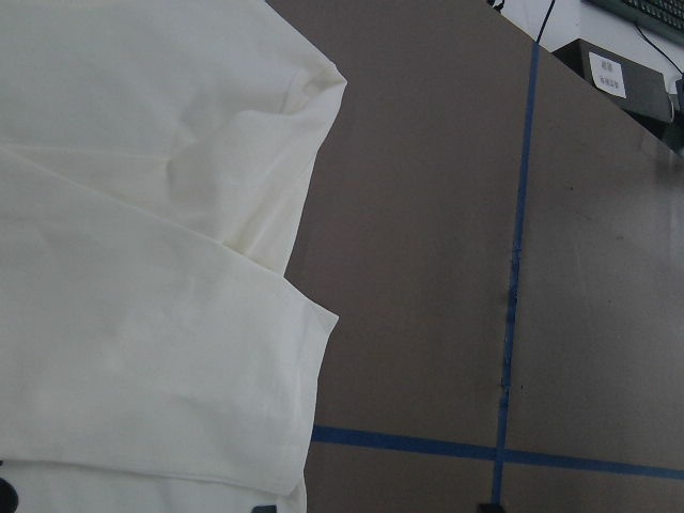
Prompt: Depth to the surface at 288,57, please.
Response: about 35.0 cm

Prompt: Work out how far the surface at 630,220 is from the camera's viewpoint.
Response: about 62.0 cm

Prompt: Identify whichever of the surface at 494,425 and the surface at 360,417 lies farther from the camera.
Response: the surface at 494,425

Prompt: 22 cm — is the surface at 260,375 closer than that to the camera?
Response: no

Prompt: How far is the surface at 288,57 to the surface at 26,162?
Response: about 18.3 cm

Prompt: Checking: how far is the surface at 165,146 from my camera right now?
Response: about 29.0 cm

Prompt: Tell me if the surface at 26,162 is nearer to the camera than 60 cm.
Response: yes

